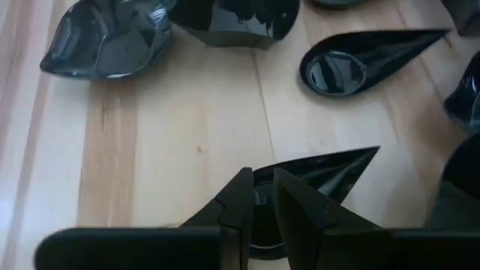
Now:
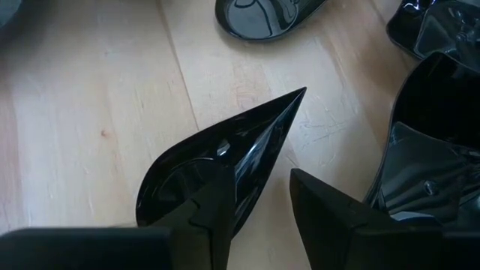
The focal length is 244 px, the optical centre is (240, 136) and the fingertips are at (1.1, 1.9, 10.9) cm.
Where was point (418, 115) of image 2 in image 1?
[466, 178]
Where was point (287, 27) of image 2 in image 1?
[356, 88]
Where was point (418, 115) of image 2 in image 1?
[465, 177]
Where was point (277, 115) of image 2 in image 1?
[350, 162]
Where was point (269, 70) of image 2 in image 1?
[337, 121]
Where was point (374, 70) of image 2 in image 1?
[427, 133]
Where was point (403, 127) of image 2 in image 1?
[452, 187]
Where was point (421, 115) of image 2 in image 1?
[469, 178]
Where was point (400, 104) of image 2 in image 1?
[450, 169]
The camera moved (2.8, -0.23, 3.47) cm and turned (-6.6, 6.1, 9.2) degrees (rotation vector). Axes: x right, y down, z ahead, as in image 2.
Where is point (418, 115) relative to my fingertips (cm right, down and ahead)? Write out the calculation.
Match in image 1: (466, 178)
Lens distortion: small
Corrected for the turn = (466, 178) rotated by (6.6, -6.1, -9.2) degrees = (422, 116)
Disparity in x = 422 - 418 = 4 px, too small to triangulate
Depth ≈ 10.3 cm
Right of the camera = (x - centre x) * depth / focal length = (418 - 240) * 10.3 / 244 = 7.5 cm
Down from the camera = (y - centre y) * depth / focal length = (115 - 136) * 10.3 / 244 = -0.9 cm
Offset = (right, down, depth) - fingertips = (7.5, -0.9, 10.3) - (1.1, 1.9, 10.9) = (6.4, -2.8, -0.6) cm
Between the fingers? no
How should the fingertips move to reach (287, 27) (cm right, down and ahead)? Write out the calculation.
Match in image 1: (356, 88)
Lens distortion: small
Corrected for the turn = (356, 88) rotated by (6.6, -6.1, -9.2) degrees = (318, 45)
Disparity in x = 318 - 287 = 31 px
Pixels from centre = 318 - 240 = 78 px
Depth = (focal length * move right - pixels from centre * move ahead) / disparity = (244 * 2.8 - 78 * 3.47) / 31 = (683.2 - 270.66) / 31 = 412.54 / 31 = 13.3 cm
Right of the camera = (x - centre x) * depth / focal length = (287 - 240) * 13.3 / 244 = 2.6 cm
Down from the camera = (y - centre y) * depth / focal length = (27 - 136) * 13.3 / 244 = -5.9 cm
Offset = (right, down, depth) - fingertips = (2.6, -5.9, 13.3) - (1.1, 1.9, 10.9) = (1.5, -7.8, 2.4) cm
Between the fingers? no
